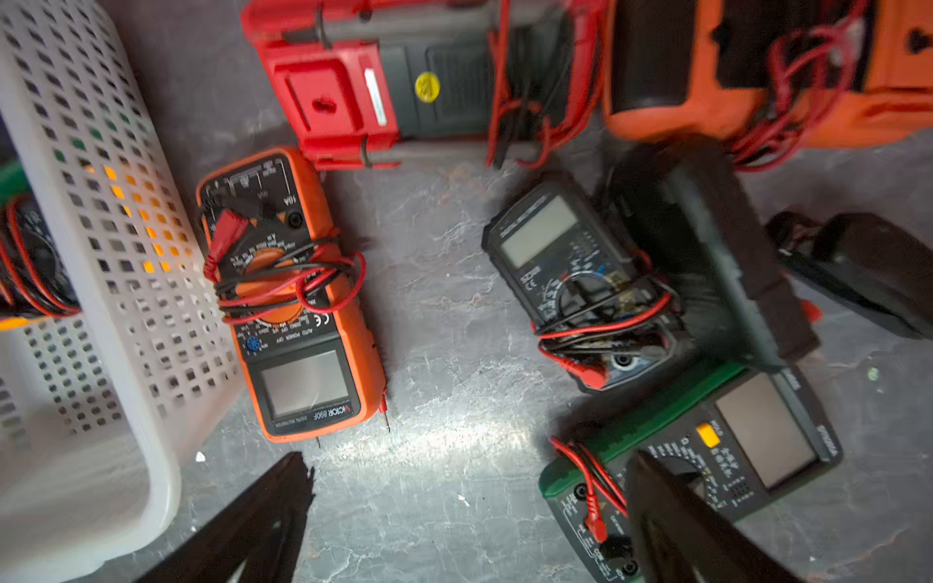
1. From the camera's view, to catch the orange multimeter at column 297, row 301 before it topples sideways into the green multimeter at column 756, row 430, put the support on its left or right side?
right
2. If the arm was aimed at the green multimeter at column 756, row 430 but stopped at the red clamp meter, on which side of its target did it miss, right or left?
left
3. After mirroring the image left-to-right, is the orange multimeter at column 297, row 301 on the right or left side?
right
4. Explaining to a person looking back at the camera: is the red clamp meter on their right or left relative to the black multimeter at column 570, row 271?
right
